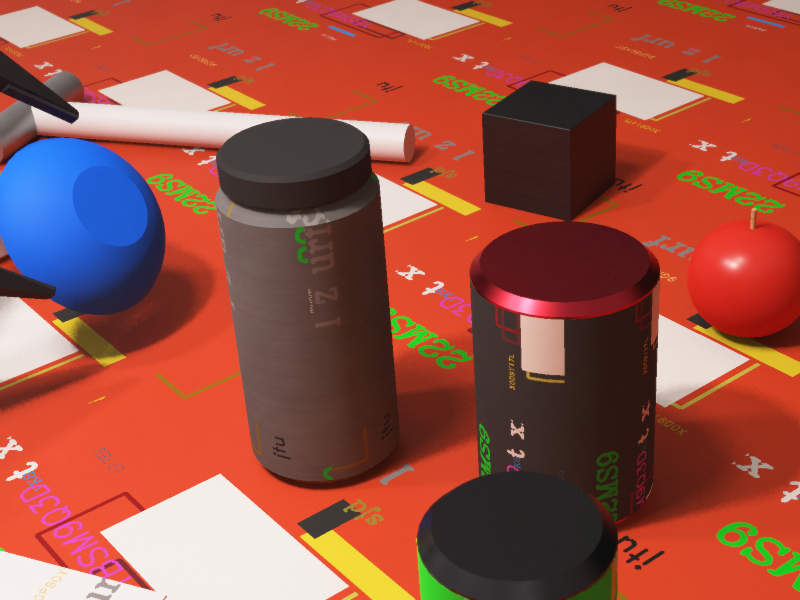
1. Tell me the distance from the camera to the can at [568, 358].
Options: 50.8 centimetres | 233.7 centimetres | 84.5 centimetres | 140.5 centimetres
50.8 centimetres
2. The can at [568, 358] and the bowl at [82, 224]: distance?
Options: 39.3 centimetres | 26.8 centimetres
26.8 centimetres
3. Estimate how far from the lens the jar at [309, 296] is.
Options: 54.1 centimetres | 284.1 centimetres | 94.1 centimetres | 163.5 centimetres
54.1 centimetres
4. Find the distance between the hammer at [165, 125] and the camera.
Options: 188.5 centimetres | 91.7 centimetres
91.7 centimetres
5. At what distance from the camera does the bowl at [82, 224] appear?
Options: 115.0 centimetres | 65.5 centimetres
65.5 centimetres
6. Given the spot at [195, 386] and the spot at [515, 207], return the one farther from the camera.
Options: the spot at [195, 386] | the spot at [515, 207]
the spot at [515, 207]
